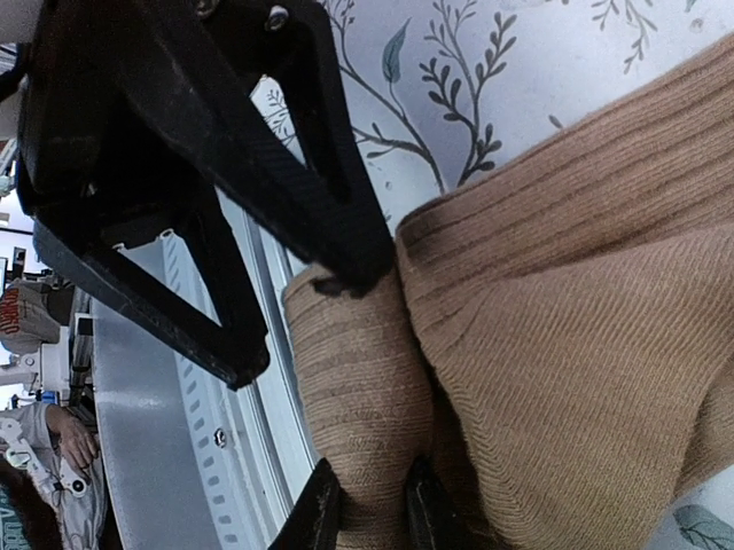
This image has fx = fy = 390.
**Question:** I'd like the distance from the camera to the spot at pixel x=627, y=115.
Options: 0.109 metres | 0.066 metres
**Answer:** 0.066 metres

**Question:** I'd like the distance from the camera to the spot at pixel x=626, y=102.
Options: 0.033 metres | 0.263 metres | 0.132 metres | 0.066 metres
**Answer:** 0.066 metres

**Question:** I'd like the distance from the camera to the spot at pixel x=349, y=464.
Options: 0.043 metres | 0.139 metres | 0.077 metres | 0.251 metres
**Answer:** 0.077 metres

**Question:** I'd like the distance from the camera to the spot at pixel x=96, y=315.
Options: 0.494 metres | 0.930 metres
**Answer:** 0.494 metres

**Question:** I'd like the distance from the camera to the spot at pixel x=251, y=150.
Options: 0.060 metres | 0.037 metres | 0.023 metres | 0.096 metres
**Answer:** 0.060 metres

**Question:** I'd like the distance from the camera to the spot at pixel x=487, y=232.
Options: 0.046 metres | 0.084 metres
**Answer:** 0.084 metres

